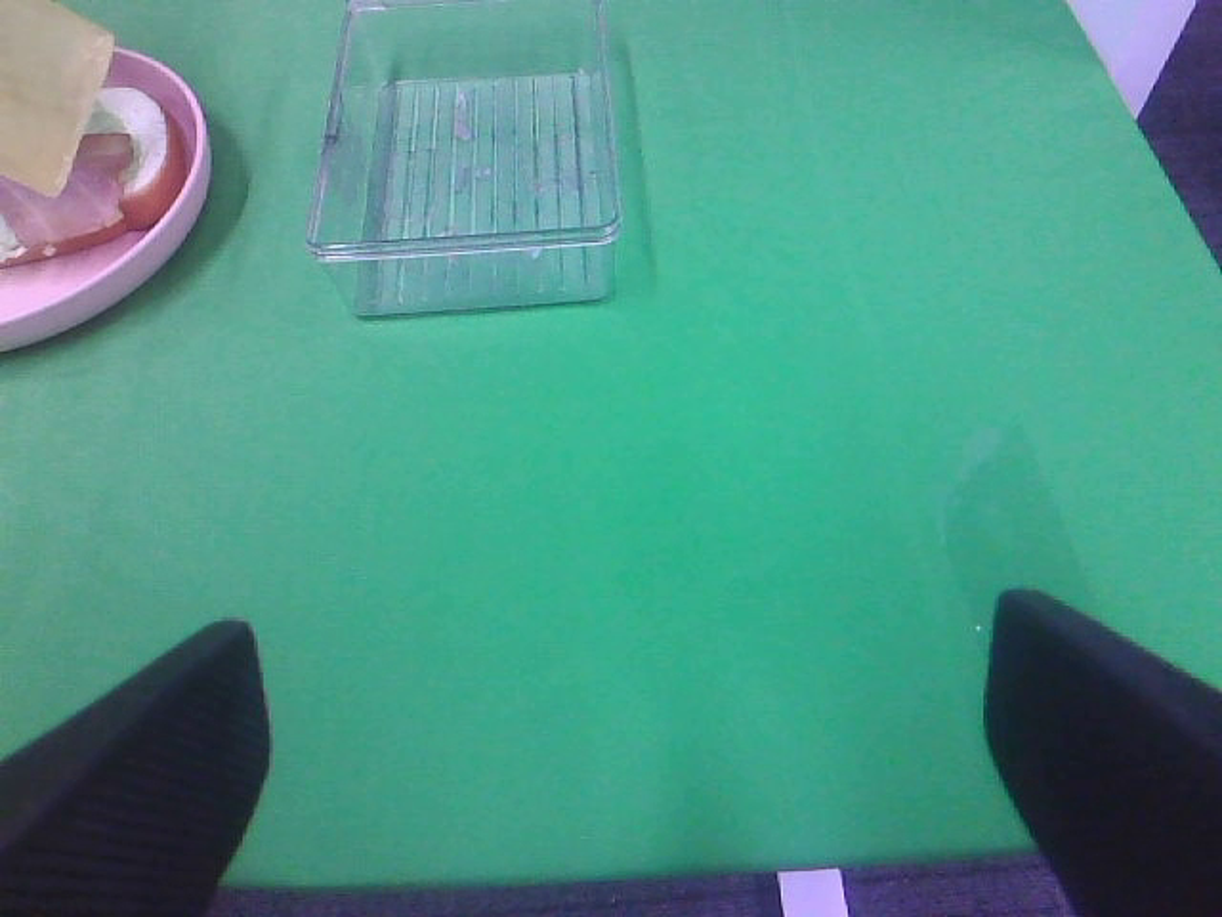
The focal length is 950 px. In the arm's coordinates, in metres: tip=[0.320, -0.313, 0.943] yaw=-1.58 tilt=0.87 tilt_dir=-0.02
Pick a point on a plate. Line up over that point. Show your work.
Plate: at (52, 295)
Where the gripper would land: (583, 849)
Offset right in the picture: about -0.242 m
Offset up in the picture: about 0.235 m
Picture right, in the arm's axes = (cos(yaw), sin(yaw)) = (cos(-1.58), sin(-1.58)) = (-0.009, -1.000)
Picture up, in the arm's axes = (-sin(yaw), cos(yaw)) = (1.000, -0.009)
Move = offset right * picture right + offset up * picture up = -0.242 * (-0.009, -1.000) + 0.235 * (1.000, -0.009) = (0.237, 0.240) m
Goal = tip + move = (0.320, -0.313) + (0.237, 0.240) = (0.557, -0.073) m
Length of the move = sqrt(0.237^2 + 0.240^2) = 0.337 m
Lined up already (within 0.02 m)? 0.337 >= 0.02, so no
